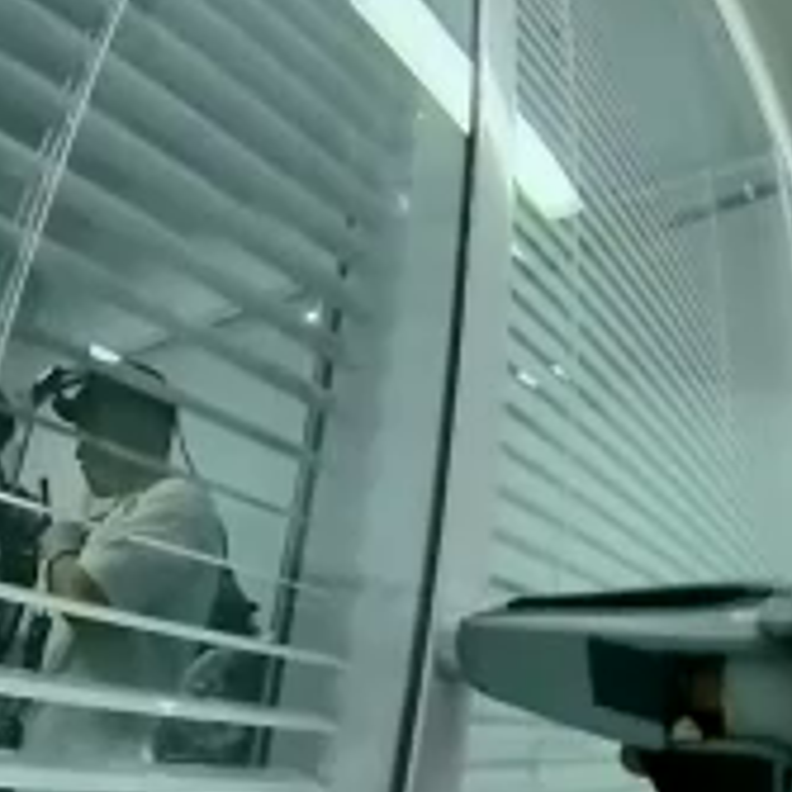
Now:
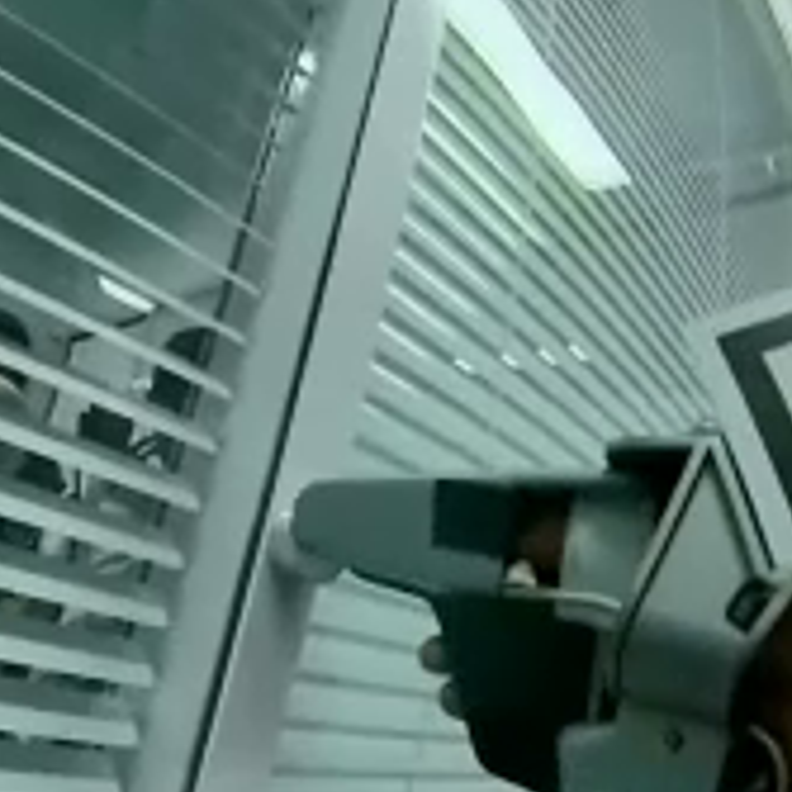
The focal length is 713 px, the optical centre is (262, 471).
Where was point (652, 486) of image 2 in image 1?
moved
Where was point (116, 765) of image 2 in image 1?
out of view
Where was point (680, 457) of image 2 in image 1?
moved
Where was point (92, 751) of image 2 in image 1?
out of view
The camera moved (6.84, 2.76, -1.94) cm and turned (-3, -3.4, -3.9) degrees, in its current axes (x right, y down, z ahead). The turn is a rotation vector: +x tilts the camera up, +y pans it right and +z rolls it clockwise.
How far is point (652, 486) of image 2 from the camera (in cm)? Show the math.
Same point in image 1: it moved, so can't triangulate
Depth: about 15.7 cm
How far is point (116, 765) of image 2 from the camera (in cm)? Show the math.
Same point in image 1: out of view, so can't triangulate
Depth: about 25.1 cm
